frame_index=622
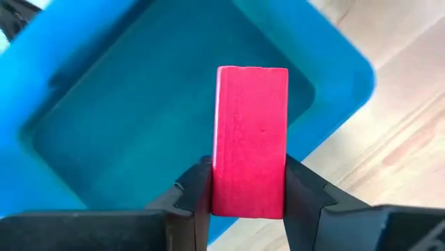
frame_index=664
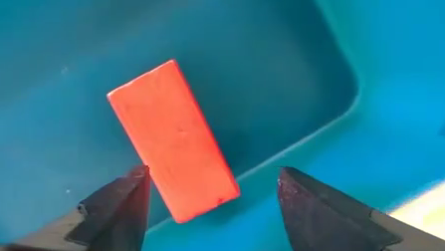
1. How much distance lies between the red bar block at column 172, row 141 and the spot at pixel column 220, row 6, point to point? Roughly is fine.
3in
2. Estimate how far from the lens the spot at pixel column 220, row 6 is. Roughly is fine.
6in
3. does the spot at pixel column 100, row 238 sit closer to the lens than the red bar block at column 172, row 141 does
yes
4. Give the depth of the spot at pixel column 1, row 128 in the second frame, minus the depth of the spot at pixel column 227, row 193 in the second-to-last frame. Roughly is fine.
2in
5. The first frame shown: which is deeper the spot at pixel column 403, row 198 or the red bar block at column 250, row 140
the spot at pixel column 403, row 198
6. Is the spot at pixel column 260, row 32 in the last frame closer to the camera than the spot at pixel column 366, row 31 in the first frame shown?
yes
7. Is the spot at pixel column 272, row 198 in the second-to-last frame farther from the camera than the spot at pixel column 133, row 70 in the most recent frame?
no
